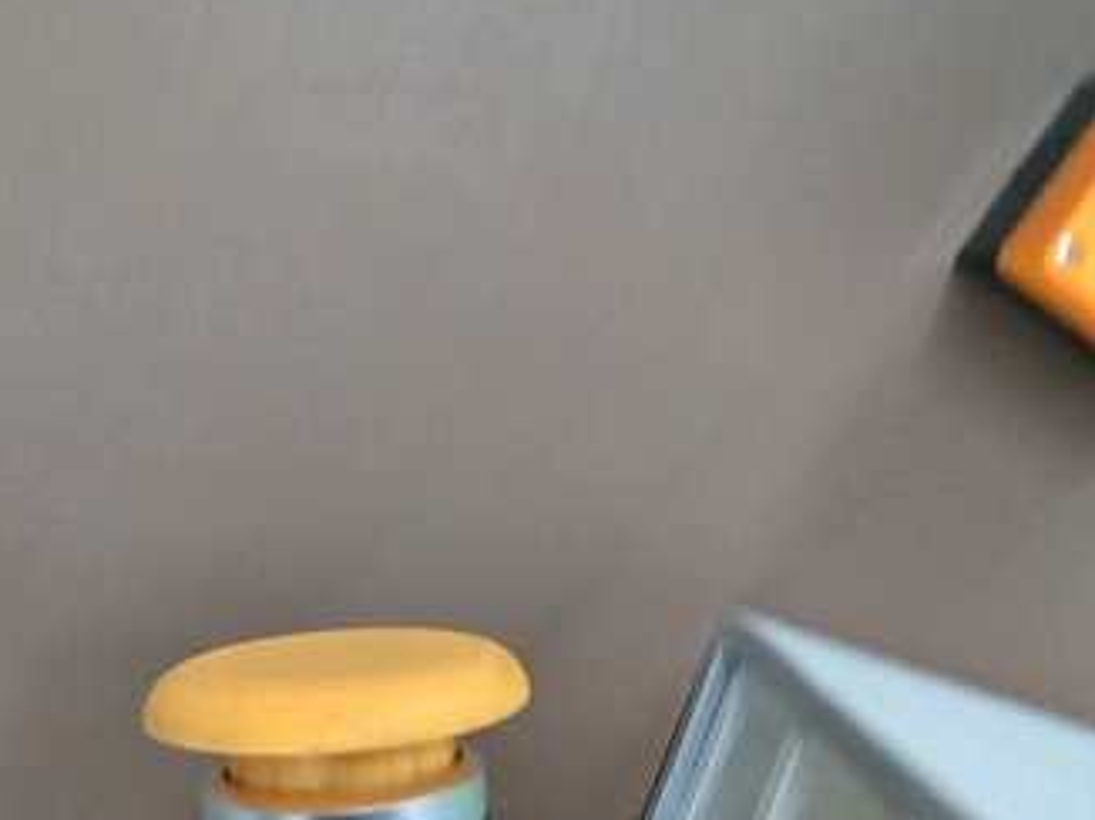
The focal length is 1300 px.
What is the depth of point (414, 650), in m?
0.146
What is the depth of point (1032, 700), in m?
0.470
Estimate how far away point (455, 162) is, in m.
0.416
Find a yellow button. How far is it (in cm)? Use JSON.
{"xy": [361, 707], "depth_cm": 13.2}
